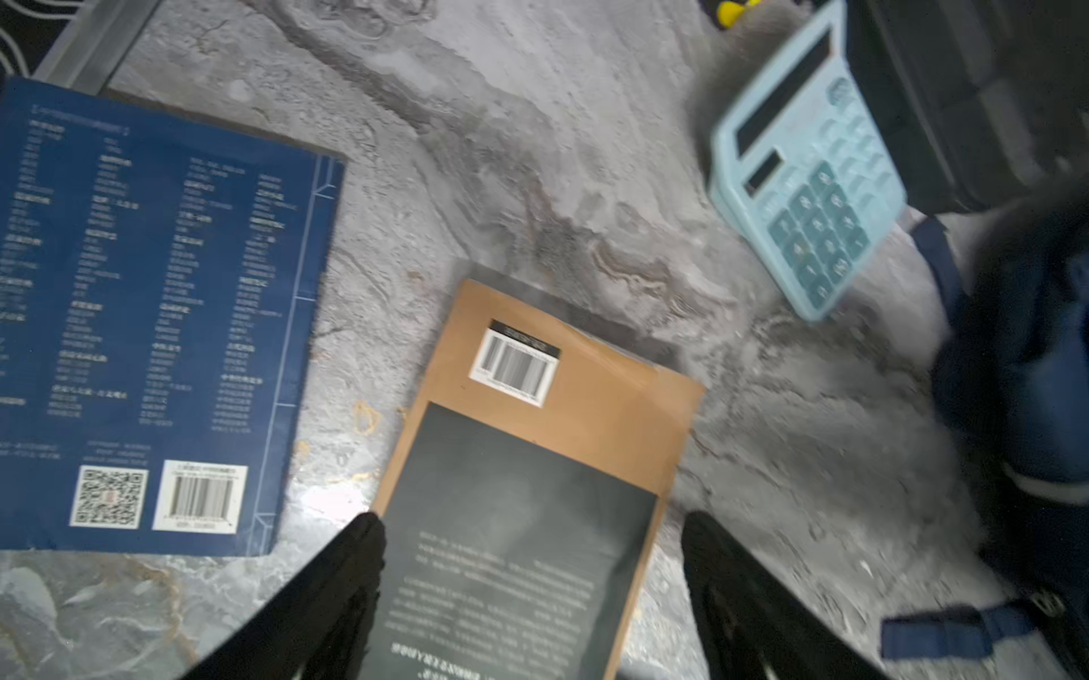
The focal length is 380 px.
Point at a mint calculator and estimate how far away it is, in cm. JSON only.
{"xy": [807, 187], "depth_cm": 23.4}
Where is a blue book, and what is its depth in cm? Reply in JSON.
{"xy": [168, 220], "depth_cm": 17.4}
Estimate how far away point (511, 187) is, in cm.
22.0
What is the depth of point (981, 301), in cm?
29.0
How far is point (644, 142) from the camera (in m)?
0.238
